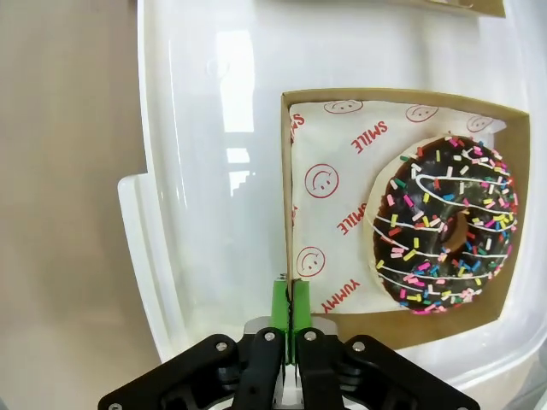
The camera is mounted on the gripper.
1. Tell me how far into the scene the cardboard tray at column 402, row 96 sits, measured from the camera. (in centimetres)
14.0 centimetres.
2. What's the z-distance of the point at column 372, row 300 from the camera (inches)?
6.6 inches.
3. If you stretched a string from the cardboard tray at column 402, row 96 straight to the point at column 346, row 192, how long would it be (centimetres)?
5.8 centimetres.
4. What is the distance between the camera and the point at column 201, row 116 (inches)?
5.6 inches.
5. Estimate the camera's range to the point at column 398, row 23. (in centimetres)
13.7 centimetres.
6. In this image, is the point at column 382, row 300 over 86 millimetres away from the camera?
Yes.
